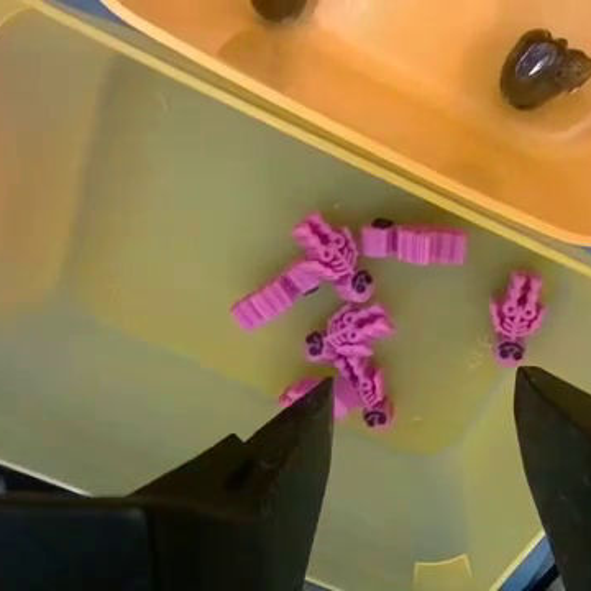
<question>If this image were displayed normally, would the dark brown trinket show up on the right or left half?</question>
<answer>right</answer>
<question>If this photo were flipped horizontally, which side would the orange-yellow tray at (457, 114) be on, right or left?</question>
<answer>left</answer>
